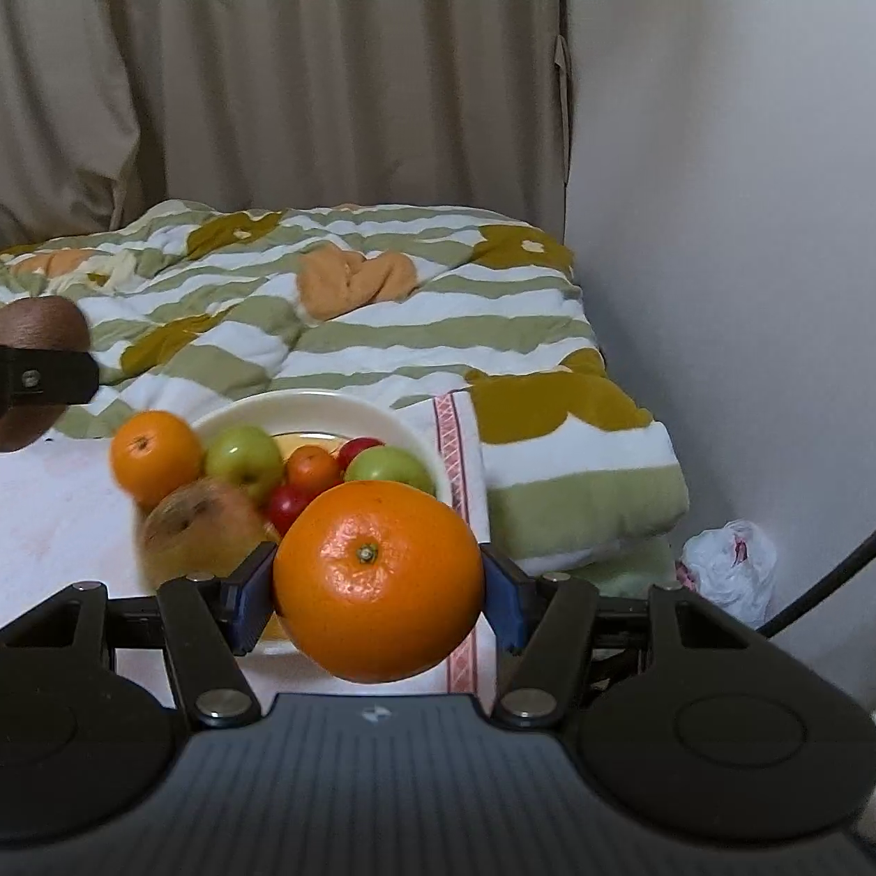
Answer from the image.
Which way would a fan aimed from the brown kiwi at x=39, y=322 at the large orange at x=380, y=568 push the air, right or left as seen by the camera? -> Right.
If the photo were rotated 180 degrees, which side of the large orange at x=380, y=568 would the brown kiwi be on, left or right? -> Right.
